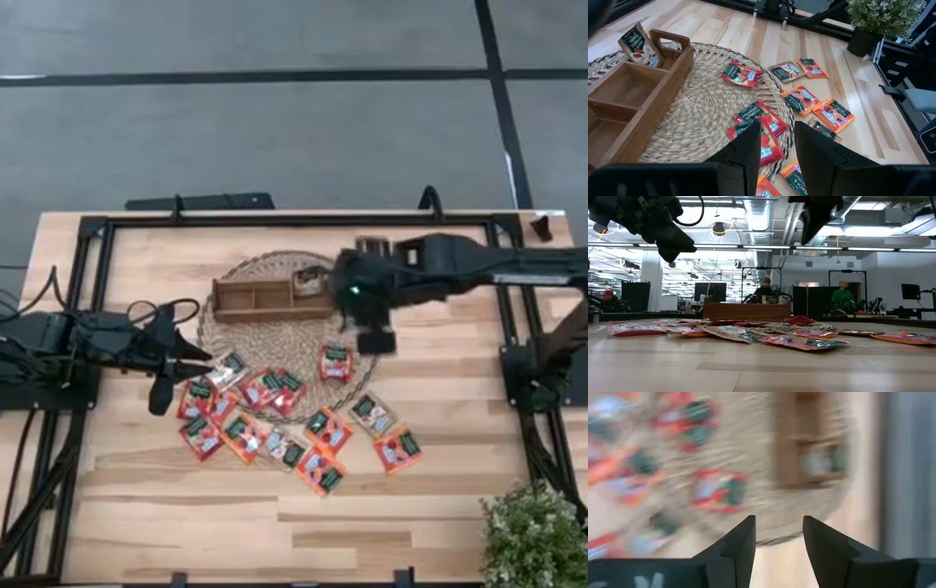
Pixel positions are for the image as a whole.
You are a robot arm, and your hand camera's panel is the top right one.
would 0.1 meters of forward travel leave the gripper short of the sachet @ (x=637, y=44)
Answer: yes
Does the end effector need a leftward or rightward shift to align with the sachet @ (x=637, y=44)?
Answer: Confirmed: left.
